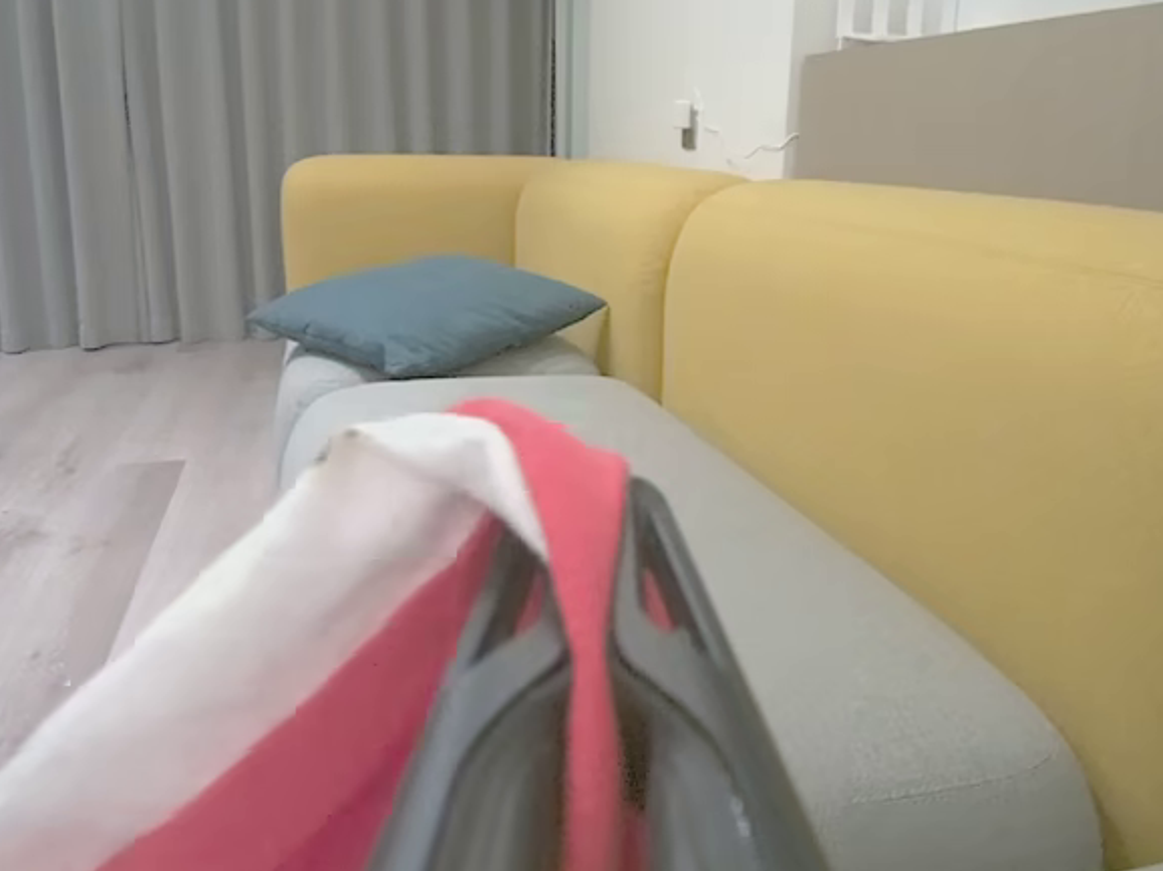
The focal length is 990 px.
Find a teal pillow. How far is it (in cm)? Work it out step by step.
Pixel: (437, 312)
Endpoints: (298, 344), (574, 287)
Size in pixels = √((574 - 298)² + (344 - 287)²) = 282 px
Actual size ≈ 50.1 cm
Distance from the camera = focal length · actual size / size in pixels = 990 · 50.1 / 282 = 175.9 cm
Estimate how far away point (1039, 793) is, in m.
0.663
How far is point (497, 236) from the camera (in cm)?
275.8
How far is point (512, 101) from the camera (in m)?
3.571
